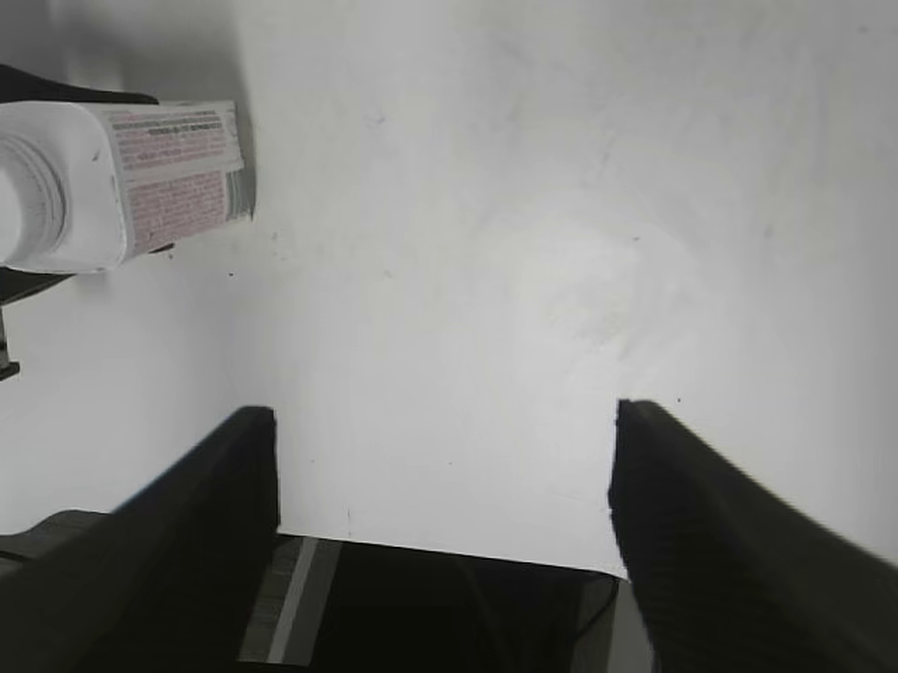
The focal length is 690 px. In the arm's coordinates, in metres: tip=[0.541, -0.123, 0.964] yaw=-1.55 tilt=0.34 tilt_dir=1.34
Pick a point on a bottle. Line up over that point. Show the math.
Bottle: at (126, 182)
Going straight down, the gripper lands at: (578, 233)
Error right in the image ~ -0.135 m
Error up in the image ~ 0.028 m
Image right, in the arm's axes = (cos(yaw), sin(yaw)) = (cos(-1.55), sin(-1.55)) = (0.021, -1.000)
Image up, in the arm's axes = (-sin(yaw), cos(yaw)) = (1.000, 0.021)
Move = error right * image right + error up * image up = -0.135 * (0.021, -1.000) + 0.028 * (1.000, 0.021) = (0.025, 0.136) m
Goal = tip + move = (0.541, -0.123) + (0.025, 0.136) = (0.566, 0.013) m
Length of the move = sqrt(0.025**2 + 0.136**2) = 0.138 m
Already lined up (within 0.02 m)? 0.138 >= 0.02, so no
